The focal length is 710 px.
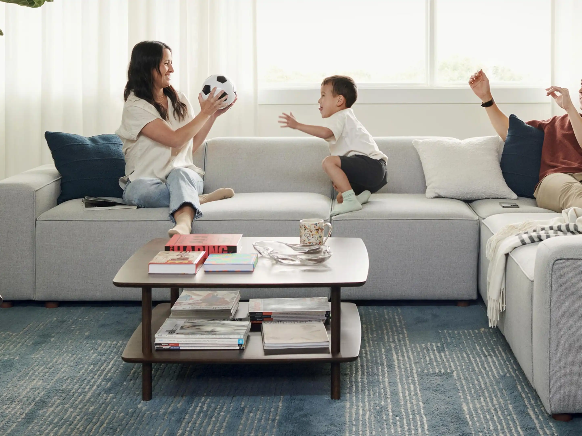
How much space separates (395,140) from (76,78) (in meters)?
2.00

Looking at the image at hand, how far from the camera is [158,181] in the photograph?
313 centimetres

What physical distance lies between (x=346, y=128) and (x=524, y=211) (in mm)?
893

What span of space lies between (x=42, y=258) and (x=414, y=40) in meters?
2.69

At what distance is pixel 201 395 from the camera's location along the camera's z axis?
2074 millimetres

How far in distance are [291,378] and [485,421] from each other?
23.4 inches

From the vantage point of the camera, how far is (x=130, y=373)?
7.36ft

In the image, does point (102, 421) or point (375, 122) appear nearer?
point (102, 421)

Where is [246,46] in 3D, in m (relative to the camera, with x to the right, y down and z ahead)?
(-0.26, -1.03, 4.23)

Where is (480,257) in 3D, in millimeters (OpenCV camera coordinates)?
(782, 163, 2969)

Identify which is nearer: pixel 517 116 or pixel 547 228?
pixel 547 228

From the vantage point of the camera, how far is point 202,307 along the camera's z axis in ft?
7.49

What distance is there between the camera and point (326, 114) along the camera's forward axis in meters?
3.49

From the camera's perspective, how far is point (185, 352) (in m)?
2.08

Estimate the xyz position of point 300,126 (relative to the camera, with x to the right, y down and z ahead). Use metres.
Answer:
(0.04, -0.43, 3.29)

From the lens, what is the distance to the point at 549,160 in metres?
3.32

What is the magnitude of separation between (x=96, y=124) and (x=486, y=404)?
306cm

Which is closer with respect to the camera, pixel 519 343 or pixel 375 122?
pixel 519 343

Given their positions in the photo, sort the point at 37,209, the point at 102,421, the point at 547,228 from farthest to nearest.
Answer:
the point at 37,209, the point at 547,228, the point at 102,421

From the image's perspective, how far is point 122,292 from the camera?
2.95m

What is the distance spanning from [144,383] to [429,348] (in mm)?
1016

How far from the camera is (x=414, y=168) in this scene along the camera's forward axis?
11.7 ft

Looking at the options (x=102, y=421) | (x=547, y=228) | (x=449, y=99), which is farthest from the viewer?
(x=449, y=99)
